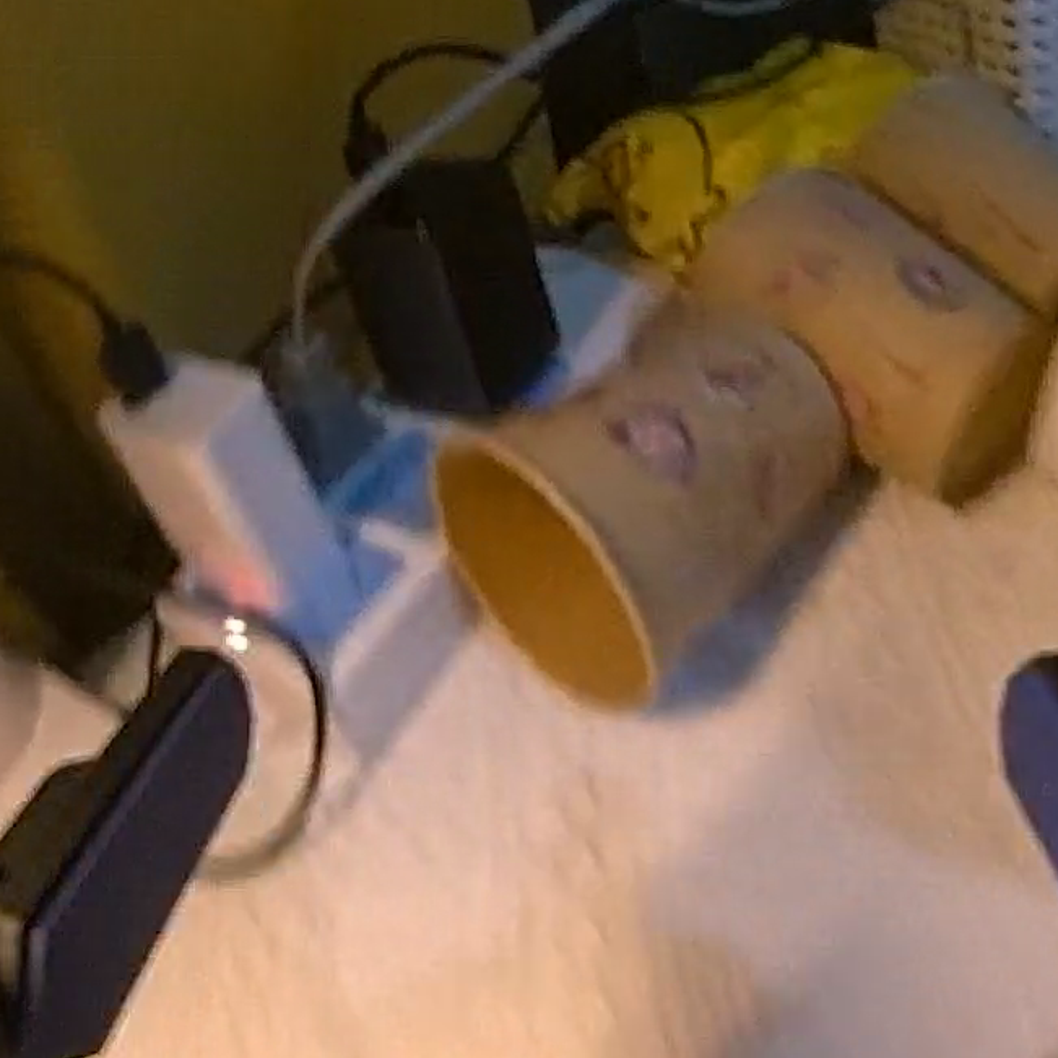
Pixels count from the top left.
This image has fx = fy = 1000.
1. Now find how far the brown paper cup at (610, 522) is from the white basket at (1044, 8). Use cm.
Around 24.0 cm
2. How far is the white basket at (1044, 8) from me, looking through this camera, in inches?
Around 11.6 in
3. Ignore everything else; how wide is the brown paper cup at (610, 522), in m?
Around 0.056 m
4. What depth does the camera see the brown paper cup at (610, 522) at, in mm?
Around 183 mm
